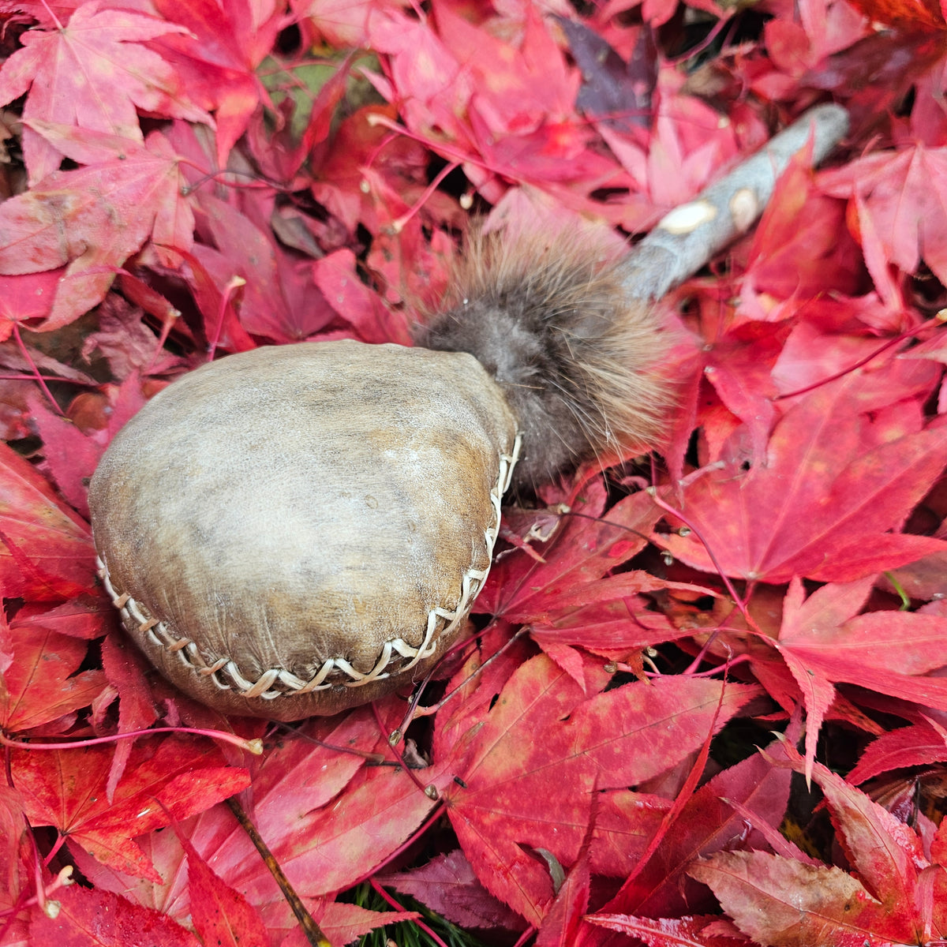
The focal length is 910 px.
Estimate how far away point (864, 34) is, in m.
0.268
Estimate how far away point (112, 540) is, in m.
0.165
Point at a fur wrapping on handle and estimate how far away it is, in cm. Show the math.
Pixel: (558, 346)
Endpoints: (480, 228), (626, 451)
Size in pixels = √((626 - 480)² + (451 - 228)²) = 267 px
True size ≈ 6.4 cm
Distance = focal length × true size / size in pixels = 910 × 6.4 / 267 = 21.8 cm
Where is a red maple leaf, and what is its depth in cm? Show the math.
Pixel: (562, 766)
Endpoints: (459, 837), (715, 681)
Size in pixels = √((715 - 459)² + (837 - 681)²) = 300 px
True size ≈ 5.9 cm
Distance = focal length × true size / size in pixels = 910 × 5.9 / 300 = 17.9 cm
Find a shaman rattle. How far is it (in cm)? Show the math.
Pixel: (384, 464)
Endpoints: (134, 640), (844, 123)
Size in pixels = √((844 - 134)² + (640 - 123)²) = 878 px
True size ≈ 16.4 cm
Distance = focal length × true size / size in pixels = 910 × 16.4 / 878 = 17.0 cm
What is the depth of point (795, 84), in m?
0.284
